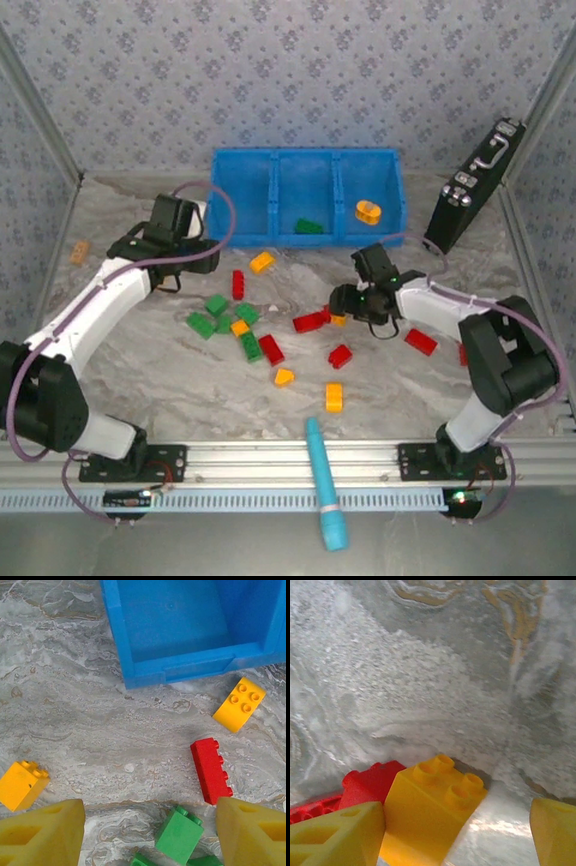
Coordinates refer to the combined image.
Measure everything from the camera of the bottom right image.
fingertip distance (the red brick located at [368, 782]): 4.3 cm
gripper tip distance to the yellow brick located at [427, 815]: 1.4 cm
